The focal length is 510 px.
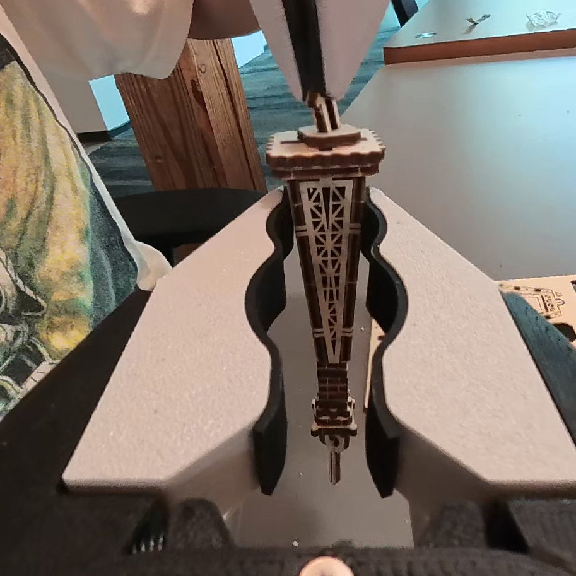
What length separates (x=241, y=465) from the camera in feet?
0.244

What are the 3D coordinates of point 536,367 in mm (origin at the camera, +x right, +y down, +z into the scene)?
(39, 12, 78)

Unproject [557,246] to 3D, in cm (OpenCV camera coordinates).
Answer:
(17.1, -2.8, 30.8)

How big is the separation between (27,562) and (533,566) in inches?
2.11

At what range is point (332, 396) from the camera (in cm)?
16.1

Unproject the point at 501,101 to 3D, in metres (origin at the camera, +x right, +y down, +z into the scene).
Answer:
(0.245, -0.216, 0.542)

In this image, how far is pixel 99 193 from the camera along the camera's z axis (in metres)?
0.372

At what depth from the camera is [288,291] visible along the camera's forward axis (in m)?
0.327

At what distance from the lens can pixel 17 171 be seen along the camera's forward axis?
30.9 cm

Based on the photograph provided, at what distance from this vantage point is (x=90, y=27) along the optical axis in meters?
0.347

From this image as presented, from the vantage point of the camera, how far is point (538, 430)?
0.227 ft

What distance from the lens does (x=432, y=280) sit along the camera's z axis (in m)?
0.095

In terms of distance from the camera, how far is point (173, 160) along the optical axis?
3.289 feet
